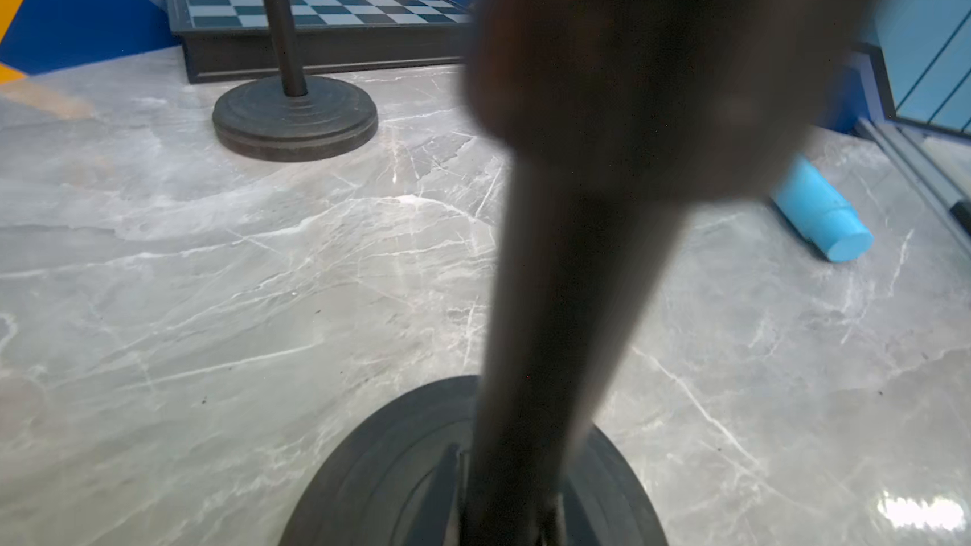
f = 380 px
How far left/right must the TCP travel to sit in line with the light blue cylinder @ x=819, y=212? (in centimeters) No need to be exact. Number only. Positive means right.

21

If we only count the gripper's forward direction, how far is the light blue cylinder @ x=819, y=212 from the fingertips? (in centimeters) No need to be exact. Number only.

17

